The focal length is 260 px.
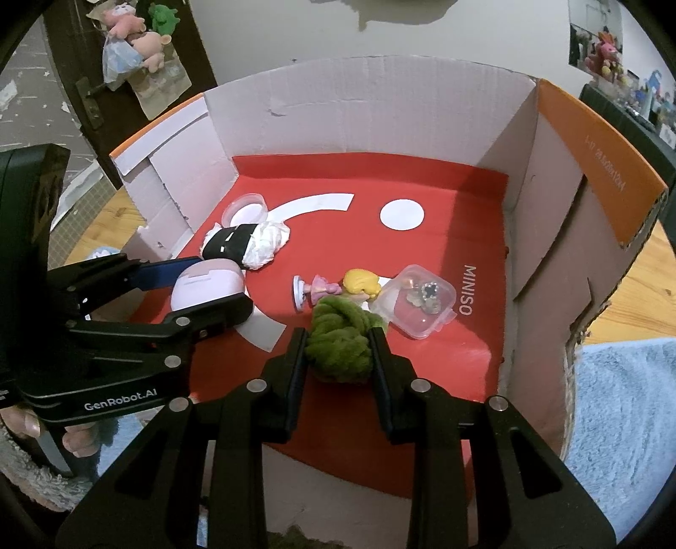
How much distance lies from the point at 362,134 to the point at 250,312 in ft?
0.49

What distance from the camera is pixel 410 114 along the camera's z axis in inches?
6.01

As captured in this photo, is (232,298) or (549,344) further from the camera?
(232,298)

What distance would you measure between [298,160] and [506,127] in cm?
17.3

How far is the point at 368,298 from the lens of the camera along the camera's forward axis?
0.14 m

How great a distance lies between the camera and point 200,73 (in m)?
0.98

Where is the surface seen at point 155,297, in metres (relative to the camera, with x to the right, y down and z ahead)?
(-0.150, 0.023, 0.179)

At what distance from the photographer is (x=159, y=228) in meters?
0.19

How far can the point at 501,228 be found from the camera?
156mm

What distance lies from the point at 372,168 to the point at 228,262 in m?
0.13

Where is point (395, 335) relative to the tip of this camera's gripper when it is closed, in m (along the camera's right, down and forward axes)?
(0.030, -0.002, 0.001)

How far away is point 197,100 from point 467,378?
0.968ft

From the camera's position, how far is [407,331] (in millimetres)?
123

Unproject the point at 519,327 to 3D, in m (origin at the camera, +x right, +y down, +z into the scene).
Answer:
(0.101, 0.032, 0.115)

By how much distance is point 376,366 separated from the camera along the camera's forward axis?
92mm

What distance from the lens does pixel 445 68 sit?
115 millimetres

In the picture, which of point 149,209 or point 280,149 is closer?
point 149,209

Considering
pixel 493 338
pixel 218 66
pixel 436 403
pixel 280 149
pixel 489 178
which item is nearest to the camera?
pixel 436 403

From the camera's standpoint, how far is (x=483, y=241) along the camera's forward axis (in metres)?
0.15

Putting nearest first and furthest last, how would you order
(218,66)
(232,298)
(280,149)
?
1. (232,298)
2. (280,149)
3. (218,66)

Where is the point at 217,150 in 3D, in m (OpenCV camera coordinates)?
(-0.120, -0.122, 0.226)

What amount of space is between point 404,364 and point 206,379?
0.11 m

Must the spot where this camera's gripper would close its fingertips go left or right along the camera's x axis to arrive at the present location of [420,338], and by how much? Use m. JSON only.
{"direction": "right", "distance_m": 0.041}

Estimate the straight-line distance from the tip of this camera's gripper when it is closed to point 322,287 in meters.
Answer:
0.03

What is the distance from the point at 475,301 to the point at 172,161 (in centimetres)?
25.3

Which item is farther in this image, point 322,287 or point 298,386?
point 322,287

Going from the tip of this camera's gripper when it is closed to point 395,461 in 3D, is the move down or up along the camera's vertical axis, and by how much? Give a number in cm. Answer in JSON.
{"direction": "down", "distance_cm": 4.7}
